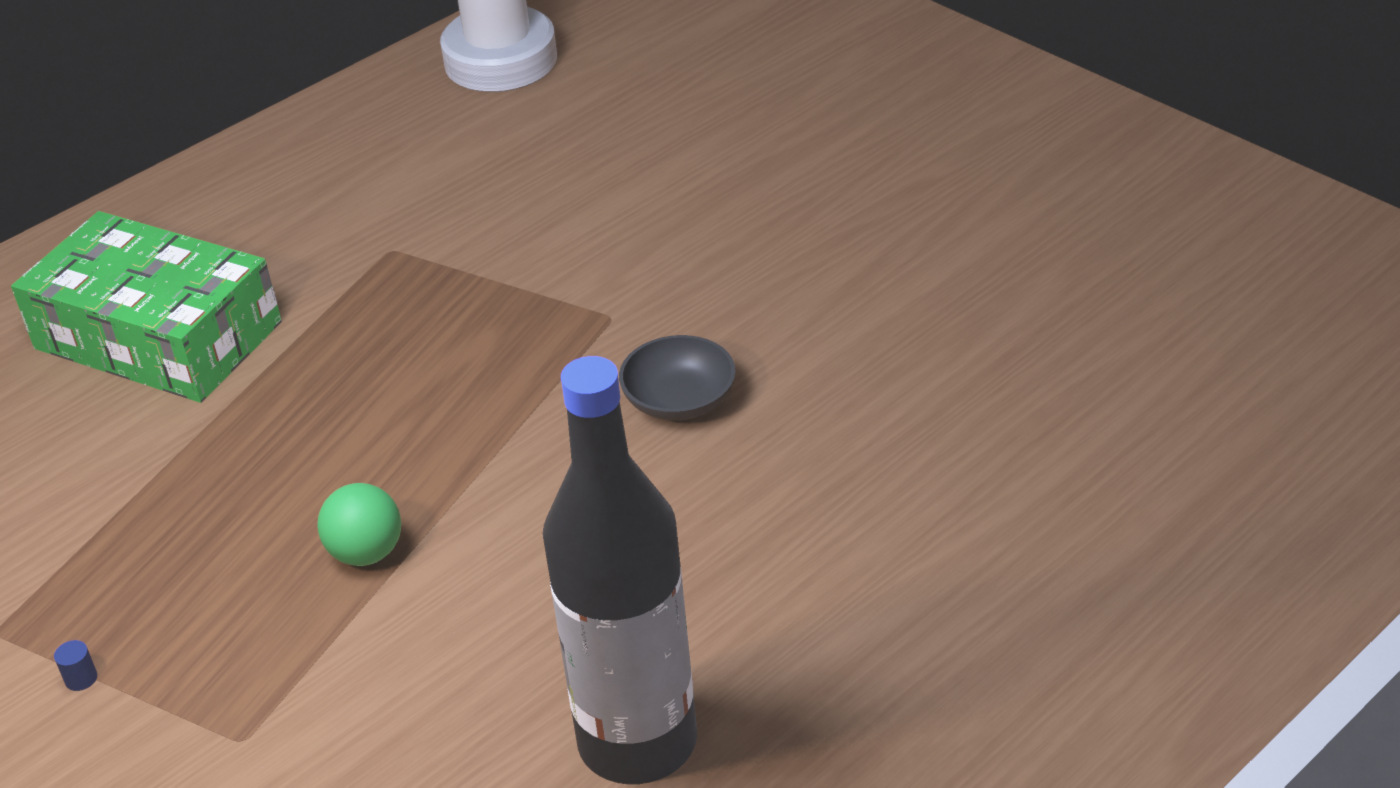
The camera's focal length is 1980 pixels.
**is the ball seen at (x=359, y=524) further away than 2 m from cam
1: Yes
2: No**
2

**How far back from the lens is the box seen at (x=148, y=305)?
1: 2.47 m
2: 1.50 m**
2

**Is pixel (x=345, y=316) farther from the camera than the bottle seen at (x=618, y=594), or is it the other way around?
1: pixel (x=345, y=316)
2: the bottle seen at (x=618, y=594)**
1

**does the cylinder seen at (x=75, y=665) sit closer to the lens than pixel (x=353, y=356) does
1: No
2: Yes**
2

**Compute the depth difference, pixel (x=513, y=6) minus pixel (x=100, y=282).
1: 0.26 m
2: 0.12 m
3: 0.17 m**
1

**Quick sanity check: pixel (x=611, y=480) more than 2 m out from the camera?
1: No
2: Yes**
1

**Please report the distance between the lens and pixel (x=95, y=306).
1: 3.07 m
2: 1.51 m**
2

